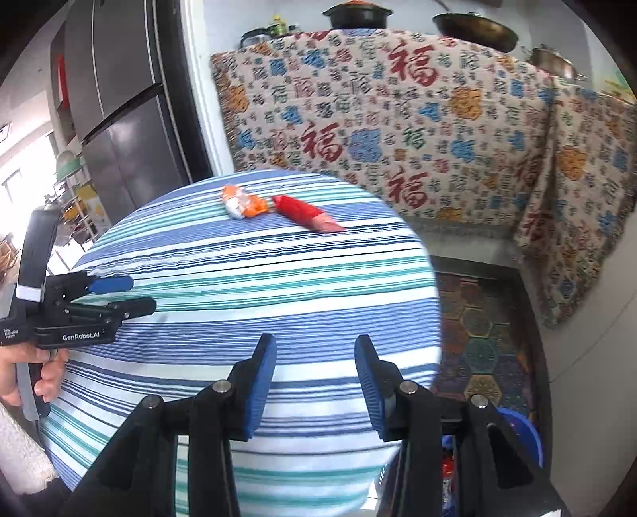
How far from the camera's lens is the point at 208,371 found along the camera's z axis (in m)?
0.184

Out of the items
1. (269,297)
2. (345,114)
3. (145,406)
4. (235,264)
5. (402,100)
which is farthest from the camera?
(345,114)

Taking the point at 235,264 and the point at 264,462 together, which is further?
the point at 235,264

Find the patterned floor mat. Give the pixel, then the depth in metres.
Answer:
(482, 325), 0.657 metres

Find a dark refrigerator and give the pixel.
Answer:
(123, 119)

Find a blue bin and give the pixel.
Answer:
[522, 433]

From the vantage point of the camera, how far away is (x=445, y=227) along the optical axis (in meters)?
0.658

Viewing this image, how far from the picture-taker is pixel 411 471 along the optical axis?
4.2 cm

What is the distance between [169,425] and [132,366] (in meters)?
0.185

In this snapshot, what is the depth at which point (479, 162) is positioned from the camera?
0.483 metres

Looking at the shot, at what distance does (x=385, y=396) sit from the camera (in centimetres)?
7.4

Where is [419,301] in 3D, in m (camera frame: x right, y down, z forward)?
(0.102, 0.026, 0.222)

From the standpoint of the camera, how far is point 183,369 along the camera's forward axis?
0.605 feet

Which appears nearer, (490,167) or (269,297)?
(269,297)

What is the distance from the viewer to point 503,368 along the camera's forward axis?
0.538 meters

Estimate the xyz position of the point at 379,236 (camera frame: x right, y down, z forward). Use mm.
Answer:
(83, -49, 301)

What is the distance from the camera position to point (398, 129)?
0.506m

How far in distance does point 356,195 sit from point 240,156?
1.557 feet

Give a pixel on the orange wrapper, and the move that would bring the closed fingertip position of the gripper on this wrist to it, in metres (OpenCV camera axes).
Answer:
(243, 205), offset (-0.107, -0.140, 0.213)

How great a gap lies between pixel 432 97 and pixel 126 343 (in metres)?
0.726

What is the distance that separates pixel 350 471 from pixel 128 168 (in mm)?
1193
